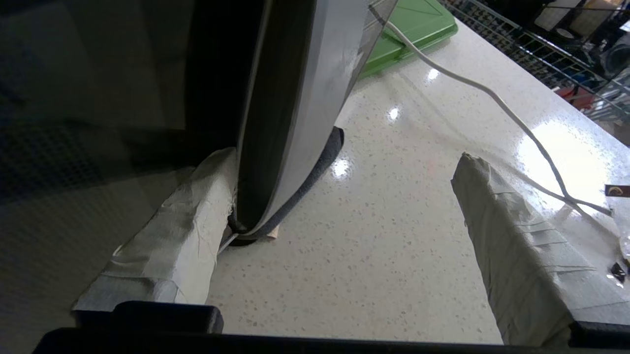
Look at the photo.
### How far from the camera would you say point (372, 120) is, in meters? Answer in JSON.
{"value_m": 0.416}

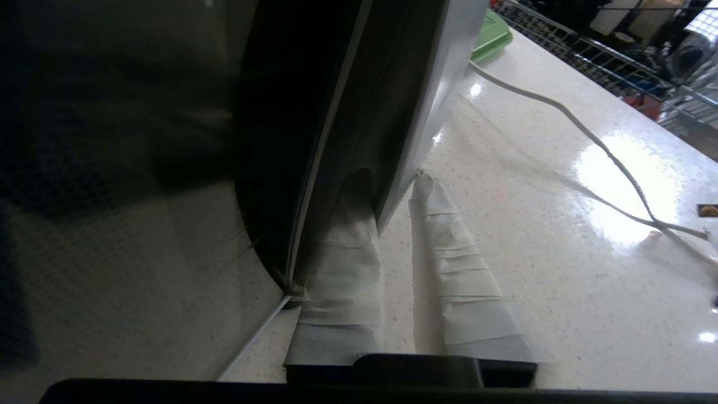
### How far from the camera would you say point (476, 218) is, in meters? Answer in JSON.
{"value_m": 0.363}

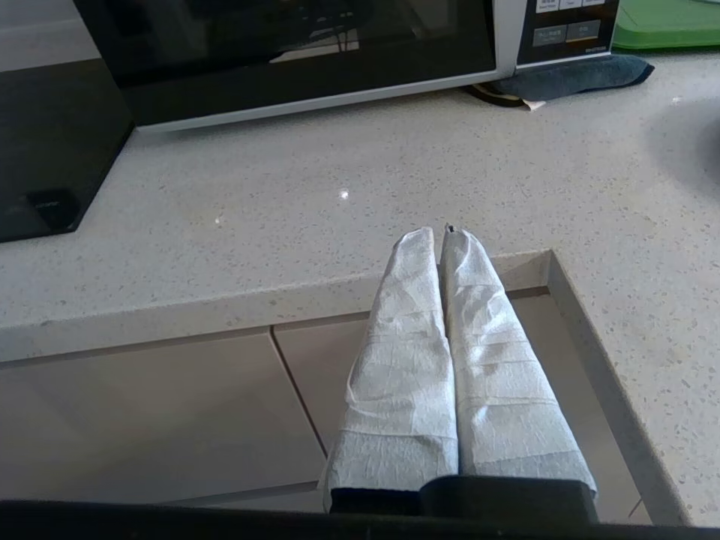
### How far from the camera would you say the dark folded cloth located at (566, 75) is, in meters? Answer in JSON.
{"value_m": 0.481}

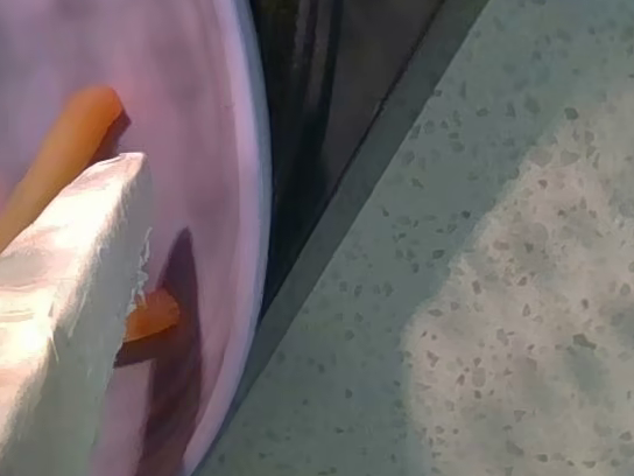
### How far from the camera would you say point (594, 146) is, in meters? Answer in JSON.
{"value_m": 0.169}

